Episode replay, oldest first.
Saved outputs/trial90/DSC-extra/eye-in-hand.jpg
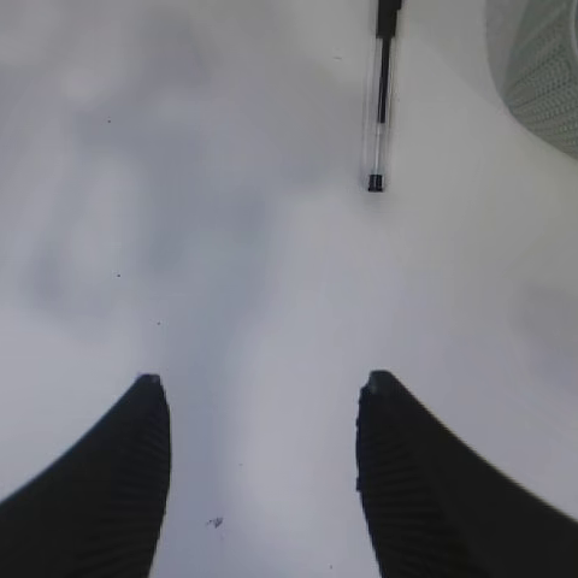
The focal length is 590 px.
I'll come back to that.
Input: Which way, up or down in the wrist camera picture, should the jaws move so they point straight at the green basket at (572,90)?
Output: up
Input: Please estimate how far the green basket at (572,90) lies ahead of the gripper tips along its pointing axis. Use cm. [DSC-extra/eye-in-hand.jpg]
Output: 15.3
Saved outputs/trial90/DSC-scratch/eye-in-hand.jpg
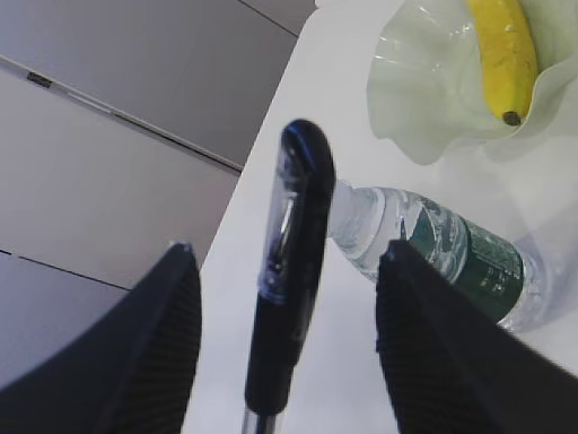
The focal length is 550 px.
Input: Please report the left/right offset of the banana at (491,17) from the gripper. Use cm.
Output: 18.2 to the right
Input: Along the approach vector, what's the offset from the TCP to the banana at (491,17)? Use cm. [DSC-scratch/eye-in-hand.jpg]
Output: 36.7
